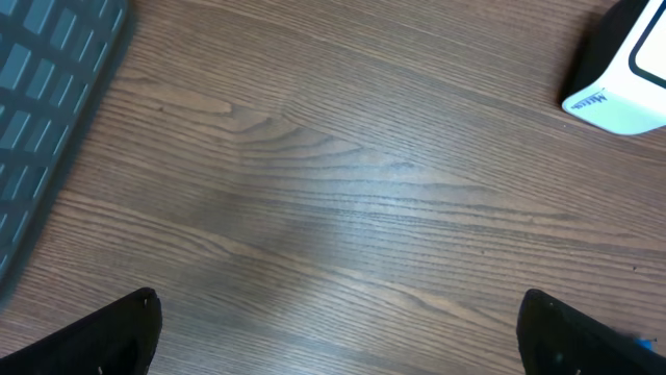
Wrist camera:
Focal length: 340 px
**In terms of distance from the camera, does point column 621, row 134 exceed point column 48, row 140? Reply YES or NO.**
YES

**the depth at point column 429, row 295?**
around 0.337 meters

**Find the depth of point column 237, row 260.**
around 0.321 meters

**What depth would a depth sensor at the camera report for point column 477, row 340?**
around 0.340 meters

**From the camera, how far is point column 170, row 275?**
around 0.314 meters

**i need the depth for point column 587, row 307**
around 0.353 meters

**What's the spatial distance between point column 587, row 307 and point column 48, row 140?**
around 0.517 meters

